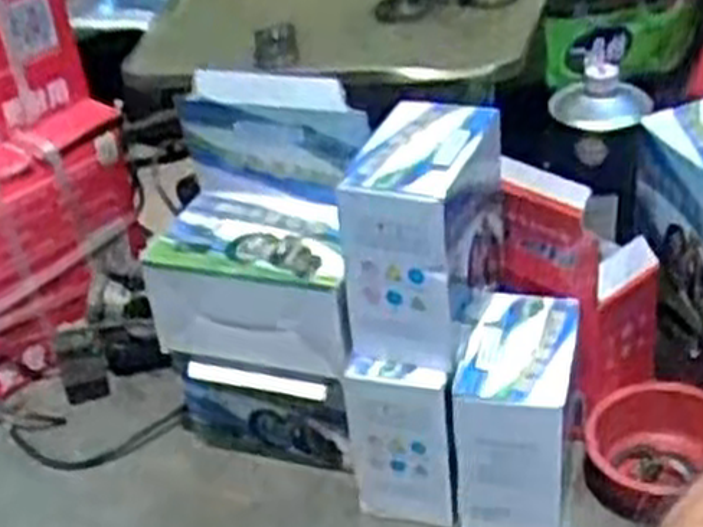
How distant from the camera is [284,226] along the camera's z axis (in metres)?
0.900

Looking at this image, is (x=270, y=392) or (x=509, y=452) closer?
(x=509, y=452)

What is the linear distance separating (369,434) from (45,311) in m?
0.380

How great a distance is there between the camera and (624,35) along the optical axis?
3.480 feet

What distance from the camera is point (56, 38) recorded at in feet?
3.486

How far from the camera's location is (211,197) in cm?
94.6

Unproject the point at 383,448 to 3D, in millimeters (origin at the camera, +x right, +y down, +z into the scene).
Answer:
(24, 140, 856)

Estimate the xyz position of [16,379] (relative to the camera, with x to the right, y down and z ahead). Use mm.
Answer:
(-313, 109, 1071)

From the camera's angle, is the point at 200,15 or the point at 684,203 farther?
the point at 200,15

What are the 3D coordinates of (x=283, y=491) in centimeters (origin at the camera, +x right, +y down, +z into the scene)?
(-5.7, 19.1, 94.7)

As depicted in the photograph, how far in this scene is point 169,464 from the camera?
3.248ft

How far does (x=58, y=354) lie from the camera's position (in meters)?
1.087

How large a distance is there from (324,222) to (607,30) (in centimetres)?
35.7

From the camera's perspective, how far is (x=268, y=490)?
948 millimetres

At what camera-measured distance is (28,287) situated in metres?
1.056

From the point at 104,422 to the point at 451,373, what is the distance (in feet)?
1.231

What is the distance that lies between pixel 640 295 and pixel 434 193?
9.87 inches

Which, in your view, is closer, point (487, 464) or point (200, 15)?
point (487, 464)

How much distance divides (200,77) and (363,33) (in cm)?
21.3

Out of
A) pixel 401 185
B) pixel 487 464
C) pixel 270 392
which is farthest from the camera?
pixel 270 392

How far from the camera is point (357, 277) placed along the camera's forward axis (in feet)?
2.600

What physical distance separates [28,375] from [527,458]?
0.508 m

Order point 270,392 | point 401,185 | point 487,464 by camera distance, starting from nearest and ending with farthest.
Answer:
point 401,185, point 487,464, point 270,392
